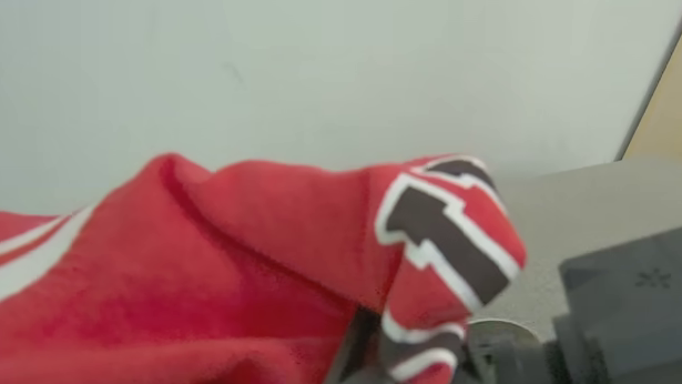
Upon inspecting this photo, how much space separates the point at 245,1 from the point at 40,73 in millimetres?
241

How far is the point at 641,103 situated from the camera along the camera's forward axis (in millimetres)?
1575

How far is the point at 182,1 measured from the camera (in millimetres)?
638

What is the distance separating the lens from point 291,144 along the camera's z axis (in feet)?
2.68

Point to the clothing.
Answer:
(148, 320)

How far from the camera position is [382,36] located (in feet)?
2.76

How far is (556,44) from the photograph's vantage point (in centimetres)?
114.4

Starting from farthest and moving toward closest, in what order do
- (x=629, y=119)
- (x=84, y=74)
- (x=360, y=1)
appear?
1. (x=629, y=119)
2. (x=360, y=1)
3. (x=84, y=74)

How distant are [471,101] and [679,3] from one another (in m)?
0.81

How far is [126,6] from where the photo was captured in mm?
604

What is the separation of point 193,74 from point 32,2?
17.8 cm

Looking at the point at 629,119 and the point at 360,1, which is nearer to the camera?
the point at 360,1

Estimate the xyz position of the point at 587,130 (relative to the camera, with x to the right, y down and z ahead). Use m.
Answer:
(0.660, -0.166, 1.413)

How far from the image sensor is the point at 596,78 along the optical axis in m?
1.32

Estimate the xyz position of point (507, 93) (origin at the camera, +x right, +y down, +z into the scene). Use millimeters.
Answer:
(343, -200, 1107)

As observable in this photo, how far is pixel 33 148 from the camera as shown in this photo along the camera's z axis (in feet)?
1.96

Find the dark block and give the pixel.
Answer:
(664, 347)

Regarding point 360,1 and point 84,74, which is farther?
point 360,1

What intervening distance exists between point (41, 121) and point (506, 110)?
85.3cm
